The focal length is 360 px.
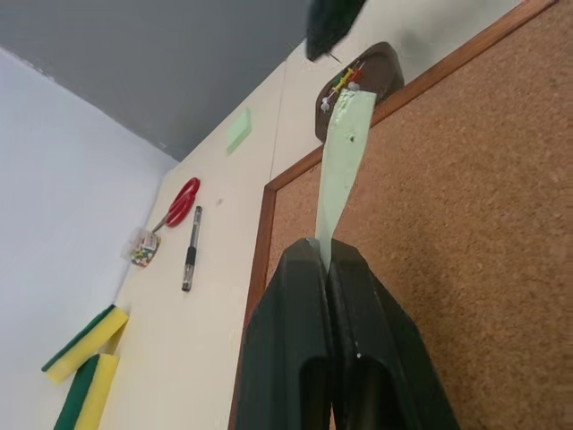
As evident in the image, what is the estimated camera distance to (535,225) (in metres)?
0.141

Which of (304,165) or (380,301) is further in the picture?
(304,165)

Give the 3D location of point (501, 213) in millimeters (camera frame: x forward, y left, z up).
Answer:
(154, -94, 2)

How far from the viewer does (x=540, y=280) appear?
0.130 metres

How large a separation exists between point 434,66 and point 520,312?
17.6 centimetres

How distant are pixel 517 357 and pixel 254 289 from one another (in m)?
0.180

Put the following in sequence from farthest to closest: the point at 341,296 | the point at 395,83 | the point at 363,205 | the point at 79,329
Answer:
1. the point at 79,329
2. the point at 395,83
3. the point at 363,205
4. the point at 341,296

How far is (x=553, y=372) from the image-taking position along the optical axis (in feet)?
0.375

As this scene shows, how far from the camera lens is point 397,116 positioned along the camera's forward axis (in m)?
0.245

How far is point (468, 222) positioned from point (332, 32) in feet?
0.480

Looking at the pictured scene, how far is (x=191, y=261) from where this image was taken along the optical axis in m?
0.435

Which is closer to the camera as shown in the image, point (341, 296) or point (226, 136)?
point (341, 296)

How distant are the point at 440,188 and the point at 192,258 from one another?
1.081 ft

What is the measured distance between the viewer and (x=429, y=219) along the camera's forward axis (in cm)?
18.1

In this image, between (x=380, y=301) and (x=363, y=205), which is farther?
(x=363, y=205)

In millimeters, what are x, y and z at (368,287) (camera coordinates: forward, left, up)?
(71, -16, -14)

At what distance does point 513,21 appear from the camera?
0.203 meters

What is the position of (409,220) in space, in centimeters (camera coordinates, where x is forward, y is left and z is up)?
(19.1, -6.6, -0.1)

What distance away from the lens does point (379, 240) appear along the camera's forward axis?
0.656 ft

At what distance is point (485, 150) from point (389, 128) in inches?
3.15

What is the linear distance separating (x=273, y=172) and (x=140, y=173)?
0.563 m

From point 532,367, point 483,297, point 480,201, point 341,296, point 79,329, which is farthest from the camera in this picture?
point 79,329

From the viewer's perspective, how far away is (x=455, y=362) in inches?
5.42
